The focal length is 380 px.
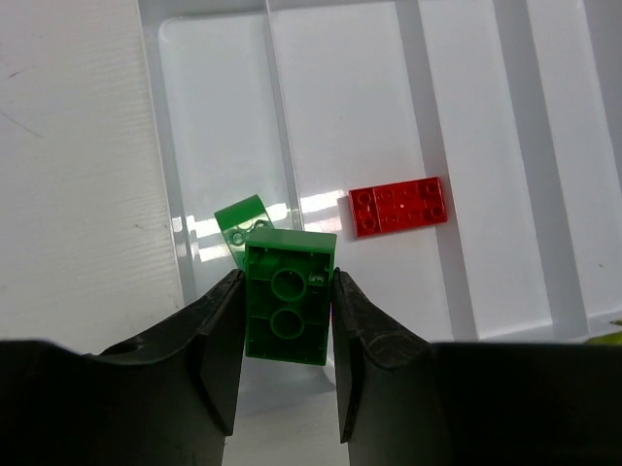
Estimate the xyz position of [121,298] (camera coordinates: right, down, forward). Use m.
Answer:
(-0.121, 0.041, 0.252)

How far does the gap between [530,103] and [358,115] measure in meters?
0.137

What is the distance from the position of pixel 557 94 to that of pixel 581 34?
5.6 cm

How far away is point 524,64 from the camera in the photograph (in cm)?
29.3

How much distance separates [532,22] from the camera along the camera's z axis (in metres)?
0.297

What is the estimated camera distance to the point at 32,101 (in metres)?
0.253

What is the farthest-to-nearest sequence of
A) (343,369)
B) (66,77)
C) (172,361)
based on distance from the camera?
(66,77) → (343,369) → (172,361)

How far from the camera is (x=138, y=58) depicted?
26.2 centimetres

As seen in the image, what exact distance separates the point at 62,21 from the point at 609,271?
0.439 metres

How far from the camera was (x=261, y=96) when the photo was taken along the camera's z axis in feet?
0.878

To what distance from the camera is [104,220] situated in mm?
253

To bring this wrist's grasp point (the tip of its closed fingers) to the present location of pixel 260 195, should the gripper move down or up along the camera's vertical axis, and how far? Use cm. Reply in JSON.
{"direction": "up", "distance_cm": 4.5}

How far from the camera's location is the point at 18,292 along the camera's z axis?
24.5 cm

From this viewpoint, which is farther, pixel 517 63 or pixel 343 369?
pixel 517 63

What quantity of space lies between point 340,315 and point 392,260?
172 mm

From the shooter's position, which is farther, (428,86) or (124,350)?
(428,86)

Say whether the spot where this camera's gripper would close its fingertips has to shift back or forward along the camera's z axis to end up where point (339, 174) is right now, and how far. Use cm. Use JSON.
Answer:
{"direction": "forward", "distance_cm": 12.1}

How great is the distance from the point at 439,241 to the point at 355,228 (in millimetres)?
66

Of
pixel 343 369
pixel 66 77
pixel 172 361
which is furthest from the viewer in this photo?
pixel 66 77

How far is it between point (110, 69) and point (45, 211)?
106 mm

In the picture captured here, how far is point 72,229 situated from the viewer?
0.251 meters

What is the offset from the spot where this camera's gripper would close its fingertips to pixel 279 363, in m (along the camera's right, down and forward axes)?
(-0.011, 0.070, 0.109)

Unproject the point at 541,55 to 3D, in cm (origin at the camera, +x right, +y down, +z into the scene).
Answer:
(18.7, -14.2, 29.6)

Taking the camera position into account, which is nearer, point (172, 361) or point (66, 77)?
point (172, 361)

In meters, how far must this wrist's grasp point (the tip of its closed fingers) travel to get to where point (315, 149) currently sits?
0.144

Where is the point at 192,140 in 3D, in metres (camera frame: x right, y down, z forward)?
(-0.076, -0.066, 0.261)

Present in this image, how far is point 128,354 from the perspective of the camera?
0.223 ft
